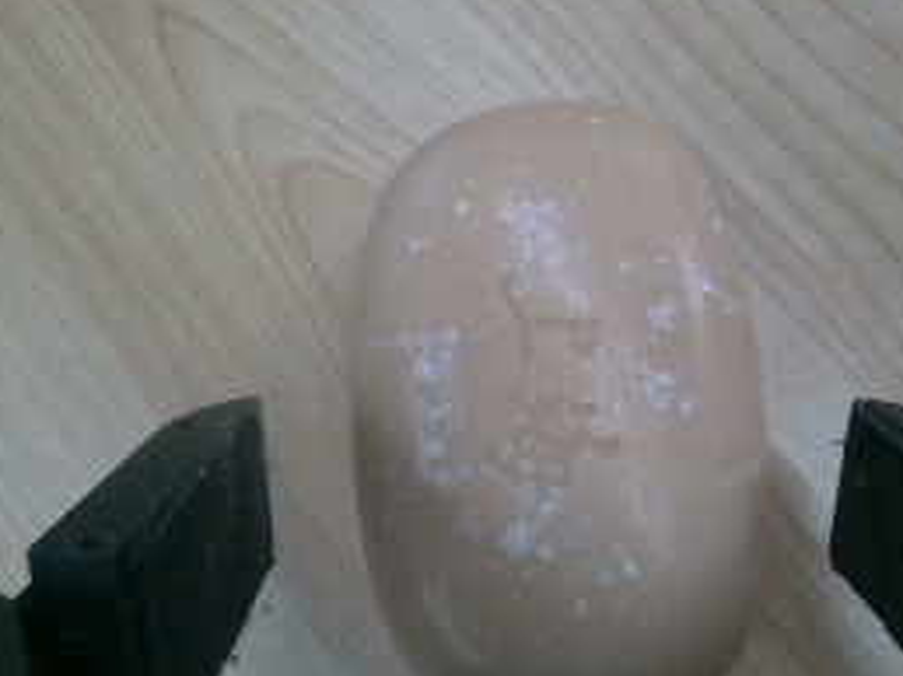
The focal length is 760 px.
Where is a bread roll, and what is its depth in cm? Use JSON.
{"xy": [558, 418], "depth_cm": 9.7}
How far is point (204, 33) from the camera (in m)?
0.148
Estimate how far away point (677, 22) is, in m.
0.135
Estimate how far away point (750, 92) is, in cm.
13.1
